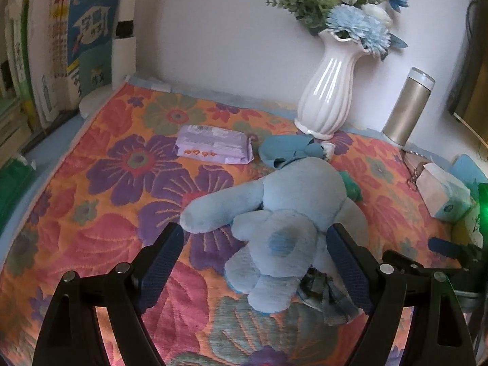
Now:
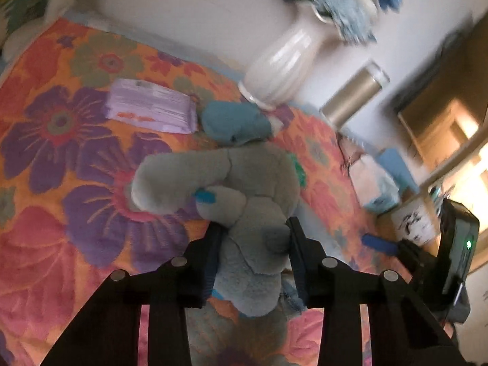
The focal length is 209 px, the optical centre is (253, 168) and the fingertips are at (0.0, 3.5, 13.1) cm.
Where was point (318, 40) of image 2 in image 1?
[348, 62]
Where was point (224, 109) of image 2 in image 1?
[279, 142]
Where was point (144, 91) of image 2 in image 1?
[206, 132]
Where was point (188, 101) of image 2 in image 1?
[244, 138]
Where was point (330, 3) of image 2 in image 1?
[342, 22]
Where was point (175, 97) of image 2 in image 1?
[233, 135]
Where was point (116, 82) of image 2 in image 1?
[182, 129]
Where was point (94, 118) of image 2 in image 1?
[166, 156]
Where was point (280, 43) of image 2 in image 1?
[318, 75]
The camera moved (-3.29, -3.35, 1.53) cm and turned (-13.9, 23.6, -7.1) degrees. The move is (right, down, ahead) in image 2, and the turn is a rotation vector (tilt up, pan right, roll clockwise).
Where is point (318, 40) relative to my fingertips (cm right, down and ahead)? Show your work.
In image 1: (348, 62)
Lens distortion: too large to triangulate
Depth by eye: about 24.0 cm
Right of the camera: about 9.1 cm
Down from the camera: about -17.8 cm
Offset = (right, down, depth) - fingertips = (9.1, -17.8, 24.0) - (0.0, 3.5, 13.1) = (9.1, -21.3, 10.9) cm
Would closing now pinch that exact spot? no
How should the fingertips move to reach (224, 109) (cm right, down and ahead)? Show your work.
In image 1: (279, 142)
Lens distortion: small
With the camera's turn undone = (279, 142) rotated by (13.9, -23.6, 7.1) degrees = (197, 84)
Disparity in x = 197 - 224 = -27 px
Pixels from centre = 197 - 253 = -56 px
Depth = (focal length * move right - pixels from centre * move ahead) / disparity = (209 * (-3.29) - (-56) * 1.53) / (-27) = (-687.61 - (-85.68)) / (-27) = -601.93 / (-27) = 22.3 cm
Right of the camera: about -3.2 cm
Down from the camera: about -6.6 cm
Offset = (right, down, depth) - fingertips = (-3.2, -6.6, 22.3) - (0.0, 3.5, 13.1) = (-3.2, -10.1, 9.2) cm
Would closing now pinch that exact spot? no
